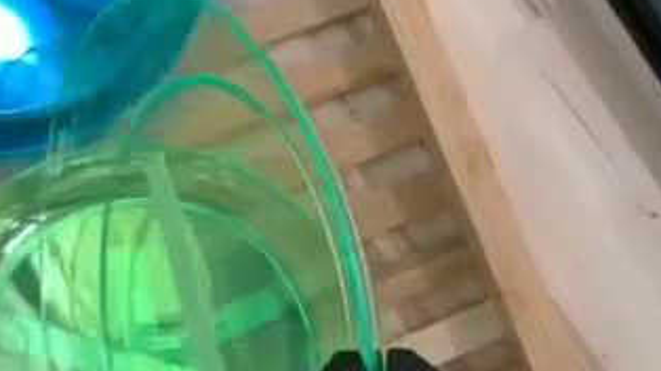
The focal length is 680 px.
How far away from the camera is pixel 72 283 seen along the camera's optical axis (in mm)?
219

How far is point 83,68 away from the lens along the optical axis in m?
0.241

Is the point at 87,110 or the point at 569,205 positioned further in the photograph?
the point at 569,205

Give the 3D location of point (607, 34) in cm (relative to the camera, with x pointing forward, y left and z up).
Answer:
(28.1, -10.9, 5.9)

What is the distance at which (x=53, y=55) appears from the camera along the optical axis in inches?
9.55

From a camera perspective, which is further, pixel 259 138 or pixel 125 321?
pixel 259 138

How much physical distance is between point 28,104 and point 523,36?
0.187 metres

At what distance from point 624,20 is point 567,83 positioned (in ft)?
0.113

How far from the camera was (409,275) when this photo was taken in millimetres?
253

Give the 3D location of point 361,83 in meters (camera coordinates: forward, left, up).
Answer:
(0.263, -0.011, 0.038)

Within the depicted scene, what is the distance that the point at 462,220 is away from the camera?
25.6cm

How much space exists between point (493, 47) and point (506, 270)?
0.289 feet

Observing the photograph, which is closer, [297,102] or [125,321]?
[125,321]

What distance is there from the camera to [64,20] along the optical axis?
9.65 inches

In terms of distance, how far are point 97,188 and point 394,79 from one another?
0.116 meters

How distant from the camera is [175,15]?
0.245 meters

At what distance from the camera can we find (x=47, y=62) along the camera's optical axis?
24.2 centimetres

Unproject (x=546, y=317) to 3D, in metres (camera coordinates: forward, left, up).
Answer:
(0.250, -0.079, -0.049)

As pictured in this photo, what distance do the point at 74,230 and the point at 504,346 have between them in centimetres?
16.0

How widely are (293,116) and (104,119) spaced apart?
6.7 centimetres

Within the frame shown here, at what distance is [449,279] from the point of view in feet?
0.837
